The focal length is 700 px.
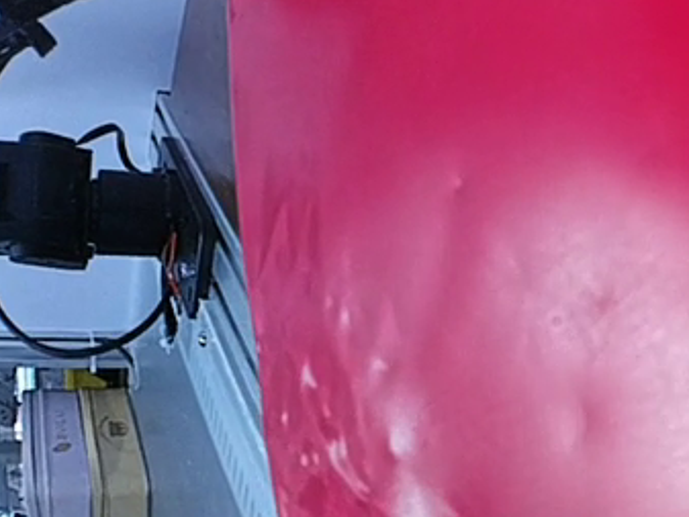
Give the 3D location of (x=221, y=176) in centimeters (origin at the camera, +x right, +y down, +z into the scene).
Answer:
(-7.5, -4.9, 42.0)

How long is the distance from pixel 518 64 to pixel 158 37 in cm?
64.5

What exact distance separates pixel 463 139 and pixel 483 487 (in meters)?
0.036

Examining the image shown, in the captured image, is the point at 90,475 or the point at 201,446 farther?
the point at 90,475

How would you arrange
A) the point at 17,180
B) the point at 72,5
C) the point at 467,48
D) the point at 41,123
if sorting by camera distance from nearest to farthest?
the point at 467,48
the point at 17,180
the point at 72,5
the point at 41,123

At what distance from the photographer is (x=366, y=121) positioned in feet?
0.291

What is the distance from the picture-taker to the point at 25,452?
2.133 feet

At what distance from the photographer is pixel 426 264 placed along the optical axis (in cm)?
7.6

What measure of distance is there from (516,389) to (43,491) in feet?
2.217

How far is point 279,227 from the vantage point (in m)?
0.111

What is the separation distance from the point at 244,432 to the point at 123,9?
1.472 feet

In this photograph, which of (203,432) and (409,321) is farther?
(203,432)

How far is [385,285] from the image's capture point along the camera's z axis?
0.082 meters

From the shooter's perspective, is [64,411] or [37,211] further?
[64,411]

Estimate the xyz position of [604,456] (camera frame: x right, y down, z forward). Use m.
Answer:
(0.021, 0.016, 0.052)

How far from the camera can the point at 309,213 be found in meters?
0.102

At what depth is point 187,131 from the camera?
0.532 metres

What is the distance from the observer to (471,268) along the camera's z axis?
0.069 m

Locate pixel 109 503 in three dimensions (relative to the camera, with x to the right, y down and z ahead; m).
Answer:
(-0.242, 0.246, 0.649)

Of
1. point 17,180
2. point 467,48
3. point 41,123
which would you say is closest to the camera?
point 467,48

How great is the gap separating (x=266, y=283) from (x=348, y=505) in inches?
1.65

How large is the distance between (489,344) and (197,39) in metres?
0.512

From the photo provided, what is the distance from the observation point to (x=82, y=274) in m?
0.721
